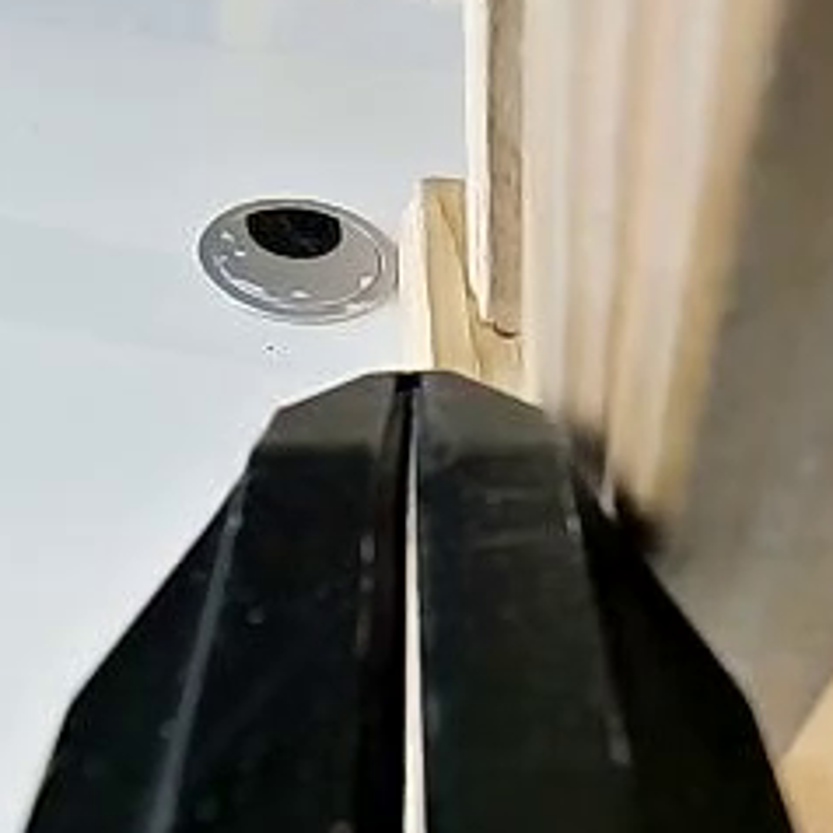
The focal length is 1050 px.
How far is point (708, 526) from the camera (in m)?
0.078
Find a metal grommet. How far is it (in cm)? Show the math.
Pixel: (292, 257)
Edge pixels: (201, 260), (393, 260)
Span in pixels = 393 − 201 = 192 px
Physical span ≈ 5.6 cm
Depth = focal length × physical span ÷ span in pixels = 1050 × 5.6 ÷ 192 = 30.6 cm
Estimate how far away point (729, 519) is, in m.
0.077
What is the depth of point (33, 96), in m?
0.359
